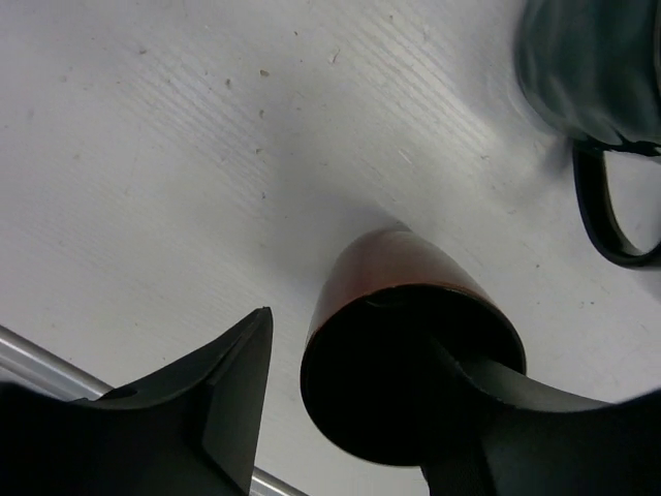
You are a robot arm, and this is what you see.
[request] Any brown cup in view?
[reply] yes
[request] Find the dark teal cup. Give the pixel, then the depth in cm.
[reply] 594,62, 11.0 centimeters
